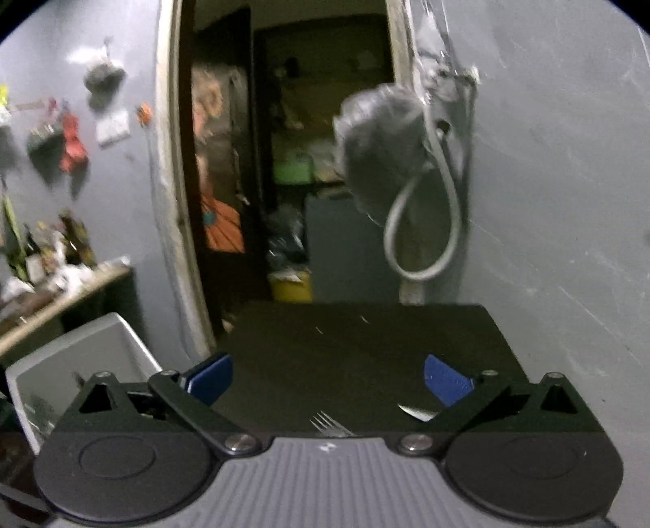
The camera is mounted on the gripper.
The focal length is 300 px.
Input: Give the depth of pixel (285, 360) relative to the camera. (in cm) A rough figure will do. Tell me briefly.
Output: The depth is 43 cm.
Input: How far off is pixel (223, 104) from whoever took this picture? (in cm) A rough figure will do. Tell me briefly.
Output: That's 139 cm.
Input: Distance of pixel (276, 89) from the lens? (in cm) A rough figure will do. Tell me briefly.
Output: It's roughly 171 cm from the lens.
Input: What's the distance from my viewpoint to pixel (501, 324)? (in cm) A rough figure will do. Tell me briefly.
Output: Maybe 45 cm.
